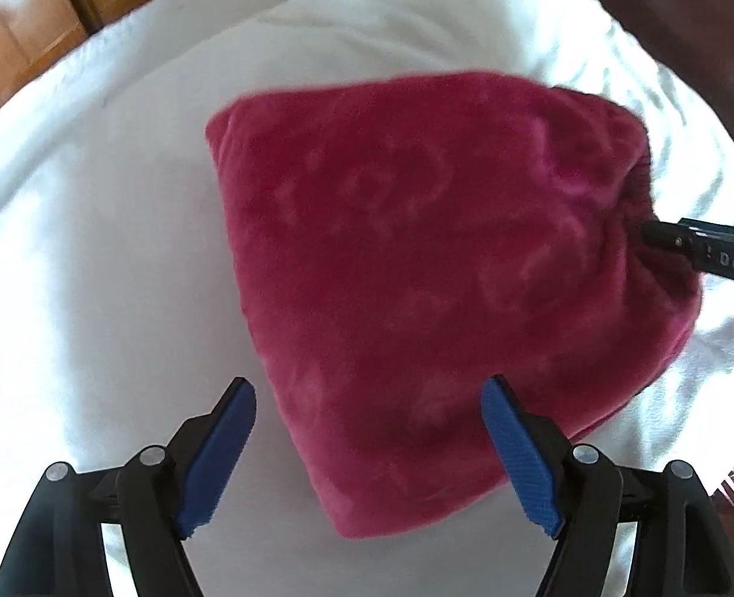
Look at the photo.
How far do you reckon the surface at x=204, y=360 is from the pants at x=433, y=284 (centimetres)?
18.5 centimetres.
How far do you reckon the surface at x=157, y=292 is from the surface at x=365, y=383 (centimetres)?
20.8 centimetres.
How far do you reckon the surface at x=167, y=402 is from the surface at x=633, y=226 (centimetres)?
37.6 centimetres.
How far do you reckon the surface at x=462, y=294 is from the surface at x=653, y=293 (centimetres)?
13.7 centimetres.
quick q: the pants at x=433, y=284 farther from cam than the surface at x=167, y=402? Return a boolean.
False
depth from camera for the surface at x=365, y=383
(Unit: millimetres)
174 millimetres.
